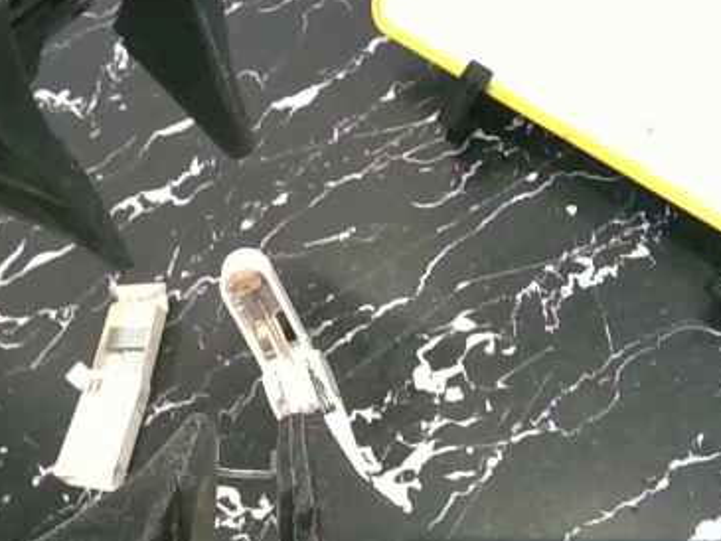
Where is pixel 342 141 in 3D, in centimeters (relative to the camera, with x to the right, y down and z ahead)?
(-1.1, -6.9, 42.6)

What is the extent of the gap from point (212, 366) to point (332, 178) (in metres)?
0.117

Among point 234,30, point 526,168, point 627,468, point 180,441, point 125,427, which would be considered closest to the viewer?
point 180,441

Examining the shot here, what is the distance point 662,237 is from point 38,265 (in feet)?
1.078

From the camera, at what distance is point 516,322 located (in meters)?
0.347

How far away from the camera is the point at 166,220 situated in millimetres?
429

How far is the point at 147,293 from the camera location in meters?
0.395

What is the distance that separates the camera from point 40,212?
0.282m

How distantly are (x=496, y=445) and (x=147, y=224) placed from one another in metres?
0.230

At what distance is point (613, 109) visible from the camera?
34.5 cm

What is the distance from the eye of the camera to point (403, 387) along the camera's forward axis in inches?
13.53

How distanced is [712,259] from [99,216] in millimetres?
250

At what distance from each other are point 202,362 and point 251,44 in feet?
0.698

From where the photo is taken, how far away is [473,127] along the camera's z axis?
1.337 feet

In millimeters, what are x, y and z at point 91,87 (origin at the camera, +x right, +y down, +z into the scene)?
(-176, -119, 504)

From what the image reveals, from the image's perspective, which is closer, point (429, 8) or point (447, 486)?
point (447, 486)

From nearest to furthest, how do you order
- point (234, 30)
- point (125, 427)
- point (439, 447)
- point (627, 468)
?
point (627, 468), point (439, 447), point (125, 427), point (234, 30)

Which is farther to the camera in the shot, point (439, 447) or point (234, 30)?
point (234, 30)

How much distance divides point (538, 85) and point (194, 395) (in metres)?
0.214

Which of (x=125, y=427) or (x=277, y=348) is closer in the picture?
(x=277, y=348)

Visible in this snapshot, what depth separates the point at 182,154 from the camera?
1.482ft

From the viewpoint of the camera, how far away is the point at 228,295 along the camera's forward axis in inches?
12.36

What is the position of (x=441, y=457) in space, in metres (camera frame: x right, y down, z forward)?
(0.033, 0.078, 0.324)
